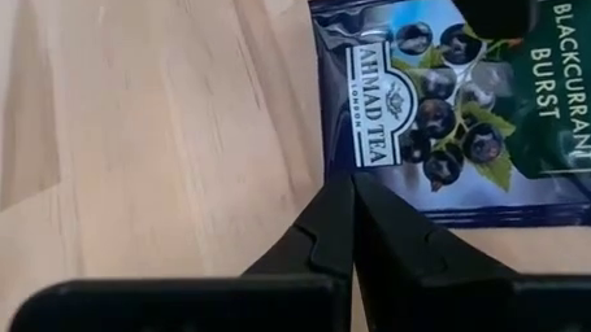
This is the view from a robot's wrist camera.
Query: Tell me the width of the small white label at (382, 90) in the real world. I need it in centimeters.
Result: Around 1.8 centimeters
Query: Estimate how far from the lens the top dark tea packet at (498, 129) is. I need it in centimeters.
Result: Around 10.0 centimeters
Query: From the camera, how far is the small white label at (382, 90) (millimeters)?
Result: Around 113 millimeters
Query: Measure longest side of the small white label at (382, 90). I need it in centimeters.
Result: Around 3.4 centimeters
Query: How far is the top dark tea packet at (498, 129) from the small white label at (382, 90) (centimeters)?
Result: Around 3.1 centimeters
